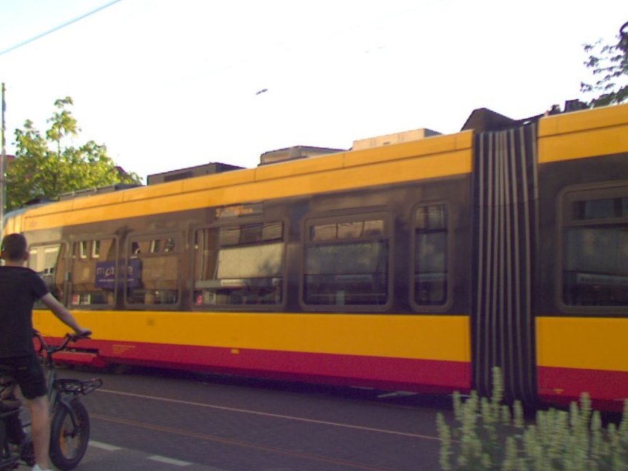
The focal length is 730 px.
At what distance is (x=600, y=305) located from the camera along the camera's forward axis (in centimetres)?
724

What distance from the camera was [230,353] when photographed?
10696mm

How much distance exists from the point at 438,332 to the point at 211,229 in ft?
14.0

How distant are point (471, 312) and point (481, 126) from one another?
203cm

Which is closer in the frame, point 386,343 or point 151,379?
point 386,343

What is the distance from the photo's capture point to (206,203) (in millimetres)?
11200

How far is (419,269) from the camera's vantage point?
10.3 metres

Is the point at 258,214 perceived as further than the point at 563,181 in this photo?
Yes

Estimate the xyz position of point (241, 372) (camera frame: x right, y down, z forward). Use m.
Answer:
(-1.05, 1.96, 10.56)

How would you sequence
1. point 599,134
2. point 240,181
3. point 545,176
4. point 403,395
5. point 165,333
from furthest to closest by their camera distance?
point 165,333 → point 240,181 → point 403,395 → point 545,176 → point 599,134

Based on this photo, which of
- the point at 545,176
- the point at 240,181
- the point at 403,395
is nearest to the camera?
the point at 545,176

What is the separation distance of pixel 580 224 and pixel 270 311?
14.6 feet

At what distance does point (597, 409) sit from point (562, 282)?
6.28 feet

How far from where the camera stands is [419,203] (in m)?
8.77

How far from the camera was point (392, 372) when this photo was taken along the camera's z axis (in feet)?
28.9

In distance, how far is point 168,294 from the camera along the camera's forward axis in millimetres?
11638

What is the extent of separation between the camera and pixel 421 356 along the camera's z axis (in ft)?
27.8

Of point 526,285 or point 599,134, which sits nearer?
point 599,134

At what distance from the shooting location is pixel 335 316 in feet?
30.7

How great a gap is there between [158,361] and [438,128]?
6099 mm

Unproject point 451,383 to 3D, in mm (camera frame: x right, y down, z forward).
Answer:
(1578, 1650, 8254)

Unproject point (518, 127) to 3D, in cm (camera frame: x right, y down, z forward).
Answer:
(224, -114, 810)

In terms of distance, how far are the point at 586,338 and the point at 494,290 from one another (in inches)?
44.7
